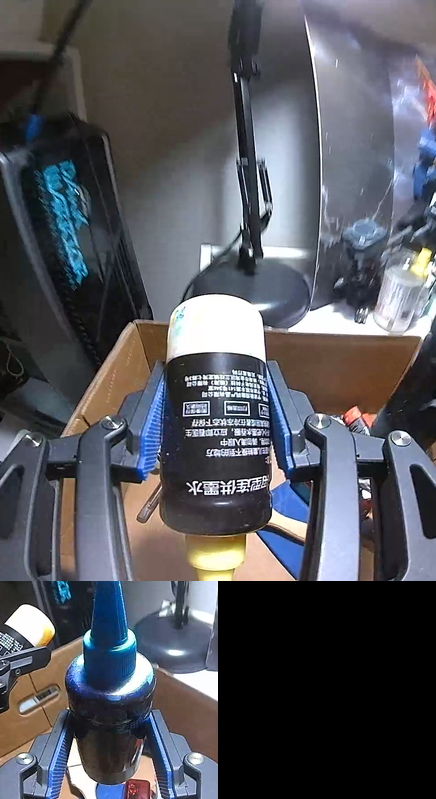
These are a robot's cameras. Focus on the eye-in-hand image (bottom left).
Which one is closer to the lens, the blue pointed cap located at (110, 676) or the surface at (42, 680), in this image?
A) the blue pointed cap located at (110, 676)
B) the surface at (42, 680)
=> A
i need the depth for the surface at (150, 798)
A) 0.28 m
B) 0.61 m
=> A
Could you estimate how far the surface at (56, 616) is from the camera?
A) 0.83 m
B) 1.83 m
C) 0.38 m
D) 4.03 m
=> C
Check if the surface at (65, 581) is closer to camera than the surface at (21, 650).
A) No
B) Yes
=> A
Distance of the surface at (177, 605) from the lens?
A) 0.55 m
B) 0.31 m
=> B
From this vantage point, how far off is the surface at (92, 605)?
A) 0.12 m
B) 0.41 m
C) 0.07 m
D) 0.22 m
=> B
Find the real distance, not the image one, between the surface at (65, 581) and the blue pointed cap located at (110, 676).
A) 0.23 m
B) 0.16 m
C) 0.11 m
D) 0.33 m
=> D
